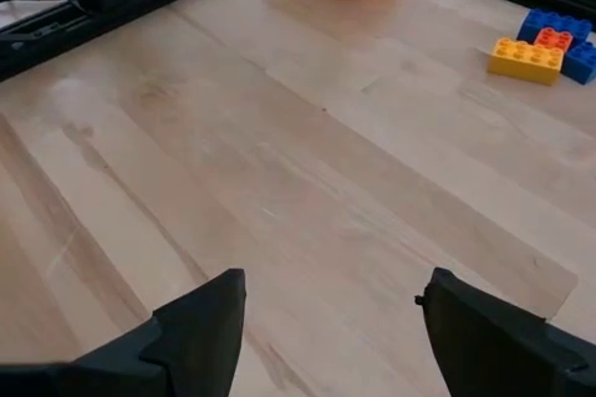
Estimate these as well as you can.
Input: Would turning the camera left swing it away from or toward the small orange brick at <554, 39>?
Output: away from
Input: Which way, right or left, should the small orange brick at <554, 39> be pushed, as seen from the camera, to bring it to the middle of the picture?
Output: left
